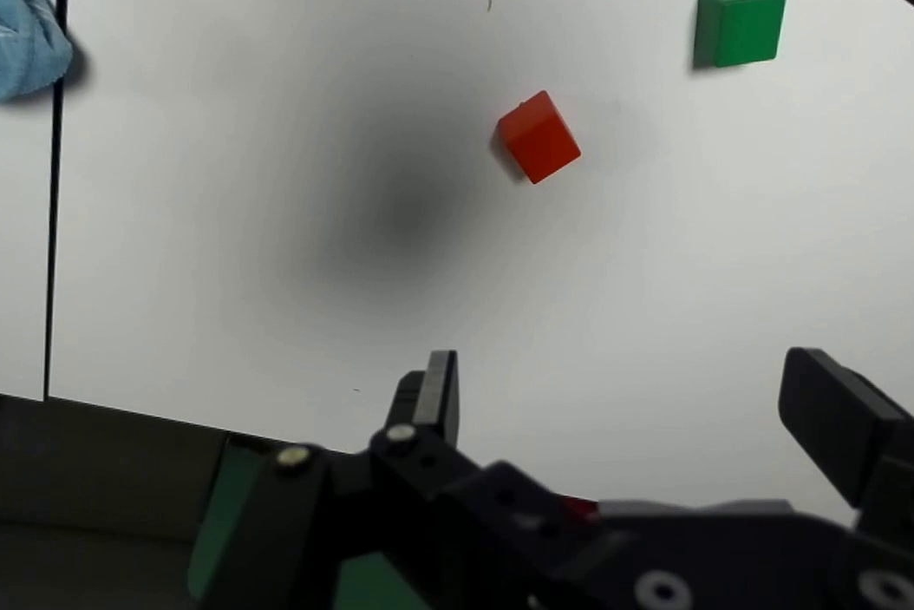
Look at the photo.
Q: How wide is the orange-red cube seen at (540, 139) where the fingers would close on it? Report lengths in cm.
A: around 5.0 centimeters
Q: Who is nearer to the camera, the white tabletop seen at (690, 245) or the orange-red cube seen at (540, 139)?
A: the orange-red cube
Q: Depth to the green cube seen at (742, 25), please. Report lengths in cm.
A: around 46.2 centimeters
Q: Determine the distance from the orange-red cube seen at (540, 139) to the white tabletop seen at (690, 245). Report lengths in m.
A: around 0.242 meters
